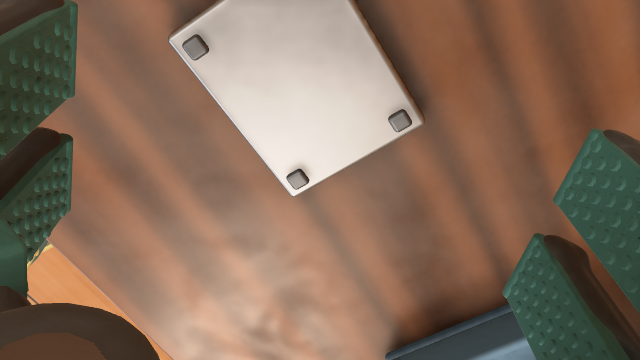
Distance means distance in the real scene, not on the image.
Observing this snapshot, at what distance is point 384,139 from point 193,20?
0.250 ft

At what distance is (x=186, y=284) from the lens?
0.240m

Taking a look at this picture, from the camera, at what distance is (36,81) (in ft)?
0.321

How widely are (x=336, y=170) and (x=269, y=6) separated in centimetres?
6.3

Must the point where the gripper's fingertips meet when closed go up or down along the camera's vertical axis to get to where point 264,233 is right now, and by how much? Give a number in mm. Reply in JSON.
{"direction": "down", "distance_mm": 25}

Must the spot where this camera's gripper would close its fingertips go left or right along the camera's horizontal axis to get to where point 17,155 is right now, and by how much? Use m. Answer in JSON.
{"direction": "left", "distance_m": 0.061}

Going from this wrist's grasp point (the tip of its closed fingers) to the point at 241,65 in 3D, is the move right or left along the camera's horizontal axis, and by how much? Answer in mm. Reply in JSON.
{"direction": "left", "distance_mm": 27}

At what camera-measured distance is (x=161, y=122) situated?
20.1 centimetres

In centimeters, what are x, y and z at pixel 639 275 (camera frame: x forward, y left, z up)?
(10.2, -5.9, -1.8)

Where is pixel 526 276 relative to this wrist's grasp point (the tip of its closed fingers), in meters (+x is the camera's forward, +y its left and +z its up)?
(0.010, -0.051, -0.027)

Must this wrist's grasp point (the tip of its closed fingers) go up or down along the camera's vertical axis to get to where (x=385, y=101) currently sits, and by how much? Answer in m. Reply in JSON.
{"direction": "up", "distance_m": 0.024}

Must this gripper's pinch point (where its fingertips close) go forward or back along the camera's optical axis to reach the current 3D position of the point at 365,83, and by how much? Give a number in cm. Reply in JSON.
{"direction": "forward", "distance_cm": 5.8}

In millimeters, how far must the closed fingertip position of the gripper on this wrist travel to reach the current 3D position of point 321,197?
90

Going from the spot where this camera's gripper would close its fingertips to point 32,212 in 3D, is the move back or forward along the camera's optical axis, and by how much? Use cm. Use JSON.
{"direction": "back", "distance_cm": 1.9}

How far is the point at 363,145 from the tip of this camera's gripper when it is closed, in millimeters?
72

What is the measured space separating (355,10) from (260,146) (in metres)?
0.058

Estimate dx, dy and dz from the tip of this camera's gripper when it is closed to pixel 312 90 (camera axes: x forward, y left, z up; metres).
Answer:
(0.059, 0.003, 0.028)

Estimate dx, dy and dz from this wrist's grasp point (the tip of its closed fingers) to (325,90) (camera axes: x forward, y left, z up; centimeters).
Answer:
(5.9, -0.1, 2.8)

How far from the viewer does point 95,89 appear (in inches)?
7.66

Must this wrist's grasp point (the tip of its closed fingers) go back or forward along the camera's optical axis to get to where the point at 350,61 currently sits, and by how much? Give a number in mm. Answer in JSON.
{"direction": "forward", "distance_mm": 54}
